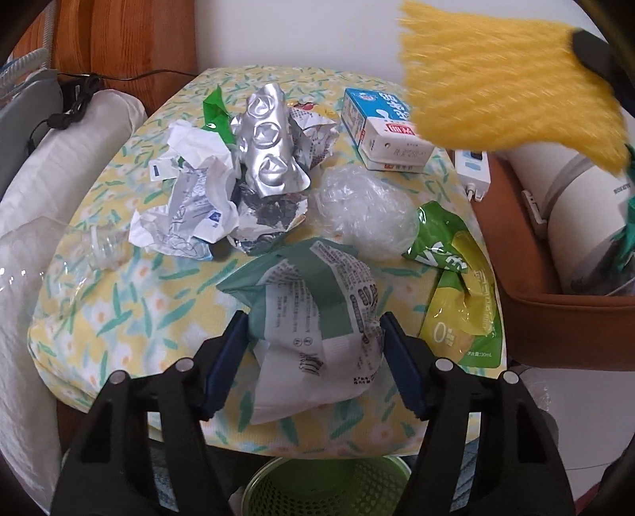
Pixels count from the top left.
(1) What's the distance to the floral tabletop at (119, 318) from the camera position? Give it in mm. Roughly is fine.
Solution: 115 mm
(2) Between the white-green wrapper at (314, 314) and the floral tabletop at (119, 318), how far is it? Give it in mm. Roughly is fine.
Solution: 124 mm
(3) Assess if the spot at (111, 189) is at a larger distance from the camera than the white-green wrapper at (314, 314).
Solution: yes
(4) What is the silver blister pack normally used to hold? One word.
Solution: Pills
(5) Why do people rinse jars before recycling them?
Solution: Rinsing removes food residue that could smell or spoil other recyclables.
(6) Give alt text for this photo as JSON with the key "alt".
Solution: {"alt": "Crumpled wrappers, a blister pack and a small carton on a floral tabletop, with black gripper jaws in front"}
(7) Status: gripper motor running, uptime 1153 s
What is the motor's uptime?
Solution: The motor's uptime is 1153 s.
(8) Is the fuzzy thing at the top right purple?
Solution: No, the fuzzy thing at the top right is yellow.
